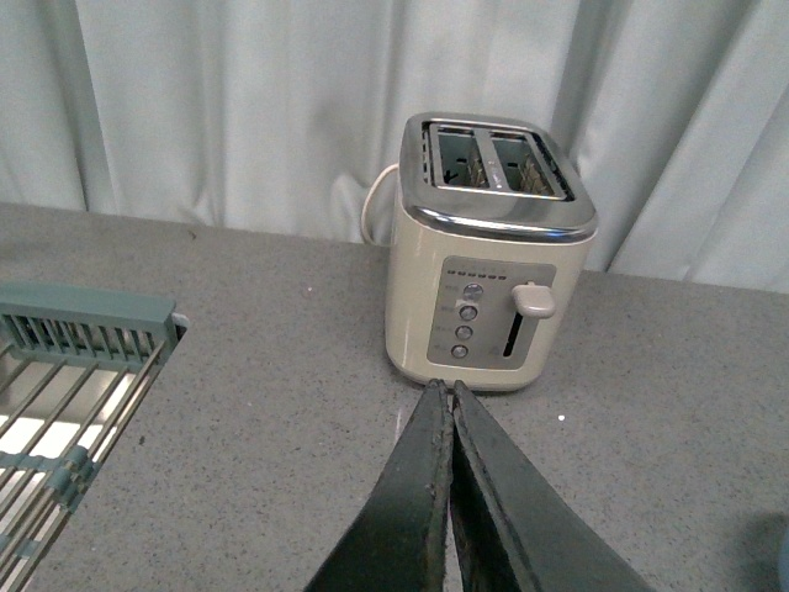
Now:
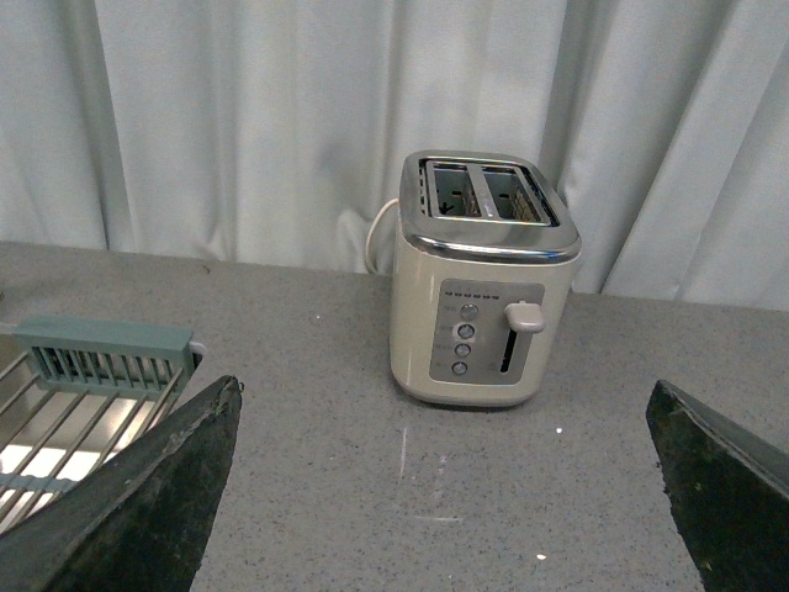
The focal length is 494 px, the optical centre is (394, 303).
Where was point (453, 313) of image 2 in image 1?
[455, 293]
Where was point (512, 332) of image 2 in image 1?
[518, 315]
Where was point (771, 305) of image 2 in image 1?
[784, 288]
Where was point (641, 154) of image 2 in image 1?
[661, 124]
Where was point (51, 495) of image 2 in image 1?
[23, 473]
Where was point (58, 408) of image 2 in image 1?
[34, 379]
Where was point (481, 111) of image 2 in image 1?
[491, 70]
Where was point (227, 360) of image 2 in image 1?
[211, 334]
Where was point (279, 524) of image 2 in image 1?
[263, 514]
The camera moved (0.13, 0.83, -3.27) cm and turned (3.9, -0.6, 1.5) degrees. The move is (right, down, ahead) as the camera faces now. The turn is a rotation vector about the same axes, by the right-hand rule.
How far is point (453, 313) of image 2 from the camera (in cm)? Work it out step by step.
Same point in image 1: (455, 293)
Lens distortion: small
Without the rotation = (455, 293) rotated by (-3.9, 0.6, -1.5) degrees = (460, 325)
Shift in y = 325 - 313 = 12 px
Pixels from centre = 325 - 303 = 22 px
Depth = (focal length * move down - pixels from centre * move ahead) / shift = (494 * 0.83 - 22 * (-3.27)) / 12 = (410.02 - (-71.94)) / 12 = 481.96 / 12 = 40.2 cm
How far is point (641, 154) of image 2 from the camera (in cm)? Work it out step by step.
Same point in image 1: (661, 124)
Lens distortion: small
Without the rotation = (661, 124) rotated by (-3.9, 0.6, -1.5) degrees = (657, 153)
Shift in x = 657 - 641 = 16 px
Pixels from centre = 657 - 394 = 263 px
Depth = (focal length * move right - pixels from centre * move ahead) / shift = (494 * 0.13 - 263 * (-3.27)) / 16 = (64.22 - (-860.01)) / 16 = 924.23 / 16 = 57.8 cm
